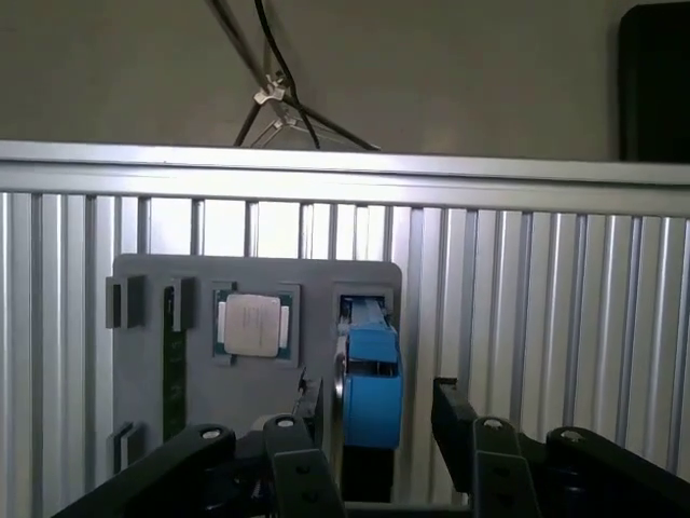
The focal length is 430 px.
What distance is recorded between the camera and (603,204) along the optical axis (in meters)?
0.312

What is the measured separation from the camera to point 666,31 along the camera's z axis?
1029mm

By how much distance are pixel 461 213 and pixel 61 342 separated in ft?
1.010

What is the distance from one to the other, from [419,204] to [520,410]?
16.9cm

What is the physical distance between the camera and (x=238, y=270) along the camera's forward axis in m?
0.304

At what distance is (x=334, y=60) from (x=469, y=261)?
38.86 inches

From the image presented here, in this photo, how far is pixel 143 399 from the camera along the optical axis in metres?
0.306

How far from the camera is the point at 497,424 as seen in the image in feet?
0.359

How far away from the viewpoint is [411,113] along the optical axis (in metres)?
1.130

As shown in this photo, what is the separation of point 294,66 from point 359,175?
954 mm

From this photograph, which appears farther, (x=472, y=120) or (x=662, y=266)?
(x=472, y=120)

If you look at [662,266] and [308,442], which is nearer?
[308,442]

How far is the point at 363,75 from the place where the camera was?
113.1 centimetres

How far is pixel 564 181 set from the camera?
313mm

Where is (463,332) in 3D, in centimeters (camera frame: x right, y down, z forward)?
(8.7, 5.0, 31.3)

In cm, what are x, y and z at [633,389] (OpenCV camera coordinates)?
(21.5, 9.2, 31.4)

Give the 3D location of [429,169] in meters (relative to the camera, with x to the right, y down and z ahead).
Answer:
(0.062, -0.069, 0.310)

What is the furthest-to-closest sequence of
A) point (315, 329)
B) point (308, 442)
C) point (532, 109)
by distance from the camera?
1. point (532, 109)
2. point (315, 329)
3. point (308, 442)

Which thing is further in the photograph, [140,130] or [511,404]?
[140,130]

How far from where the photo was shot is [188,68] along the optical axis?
1156 mm

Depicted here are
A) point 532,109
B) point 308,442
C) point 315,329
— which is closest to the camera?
point 308,442

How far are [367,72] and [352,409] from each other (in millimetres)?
1129

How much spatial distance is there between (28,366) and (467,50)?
3.899 ft
